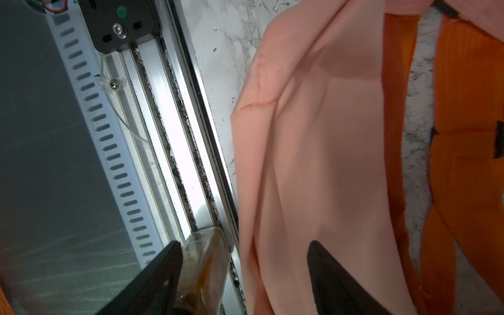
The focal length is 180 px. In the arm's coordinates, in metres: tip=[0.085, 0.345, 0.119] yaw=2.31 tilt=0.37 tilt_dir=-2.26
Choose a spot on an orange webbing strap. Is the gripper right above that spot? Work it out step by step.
Orange webbing strap: pixel (399, 29)
Where the gripper would land: (247, 241)
Error right in the picture ≈ 0.128 m
Error up in the picture ≈ 0.147 m
Picture right, in the arm's axes = (cos(yaw), sin(yaw)) = (cos(2.31), sin(2.31)) = (-0.674, 0.739)
Picture up, in the arm's axes = (-sin(yaw), cos(yaw)) = (-0.739, -0.674)
Move = error right * picture right + error up * picture up = 0.128 * (-0.674, 0.739) + 0.147 * (-0.739, -0.674) = (-0.195, -0.004) m
New position = tip + move = (0.085, 0.345) + (-0.195, -0.004) = (-0.110, 0.341) m
Length of the move = sqrt((-0.195)^2 + (-0.004)^2) = 0.195 m
Lined up (within 0.02 m)? 0.195 >= 0.02, so no
